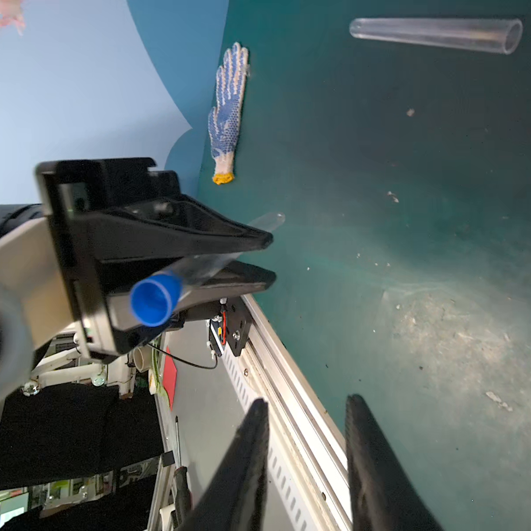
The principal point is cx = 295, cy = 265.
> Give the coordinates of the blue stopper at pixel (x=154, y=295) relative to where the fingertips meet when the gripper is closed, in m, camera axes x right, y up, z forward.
[-0.056, 0.034, 0.017]
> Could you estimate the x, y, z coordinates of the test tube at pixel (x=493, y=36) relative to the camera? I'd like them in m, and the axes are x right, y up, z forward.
[0.120, 0.123, 0.185]
